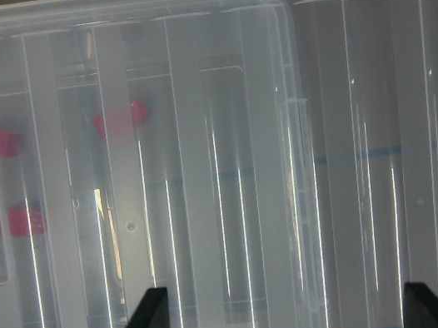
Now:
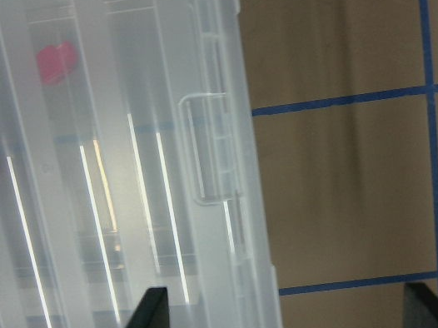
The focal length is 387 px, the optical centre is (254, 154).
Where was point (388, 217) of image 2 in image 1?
[432, 261]
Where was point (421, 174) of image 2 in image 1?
out of view
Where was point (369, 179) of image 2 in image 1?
[412, 224]
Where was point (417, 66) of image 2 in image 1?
out of view
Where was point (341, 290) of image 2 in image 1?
out of view
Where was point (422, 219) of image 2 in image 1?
out of view
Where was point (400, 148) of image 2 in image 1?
out of view
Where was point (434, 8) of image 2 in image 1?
out of view
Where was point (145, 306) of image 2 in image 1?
on the gripper
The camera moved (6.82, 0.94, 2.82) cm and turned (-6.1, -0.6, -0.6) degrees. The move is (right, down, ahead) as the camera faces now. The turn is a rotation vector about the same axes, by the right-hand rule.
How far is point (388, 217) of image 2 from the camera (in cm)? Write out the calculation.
In image 1: (432, 261)
Lens distortion: small
Corrected for the turn = (432, 261) rotated by (6.1, 0.6, 0.6) degrees = (432, 220)
Disparity in x = 432 - 388 = 44 px
Pixels from centre = 432 - 254 = 178 px
Depth = (focal length · move right - pixels from centre · move ahead) / disparity = (387 · 6.82 - 178 · 2.82) / 44 = (2639.34 - 501.96) / 44 = 2137.38 / 44 = 48.6 cm
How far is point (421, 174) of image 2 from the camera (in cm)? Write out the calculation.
In image 1: out of view, so can't triangulate
Depth ≈ 47.8 cm
